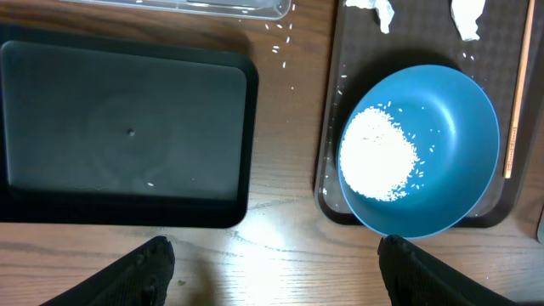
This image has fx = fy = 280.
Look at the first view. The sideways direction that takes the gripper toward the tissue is right.
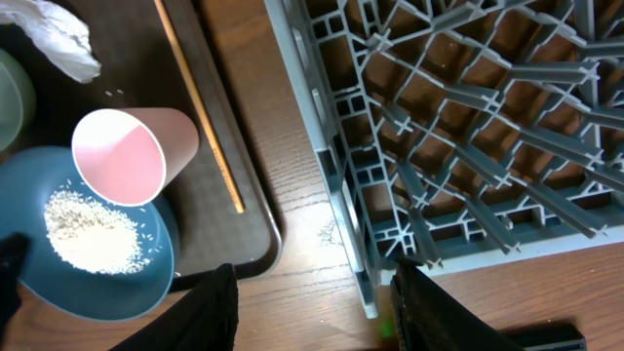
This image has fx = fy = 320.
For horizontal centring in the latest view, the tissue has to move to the right.
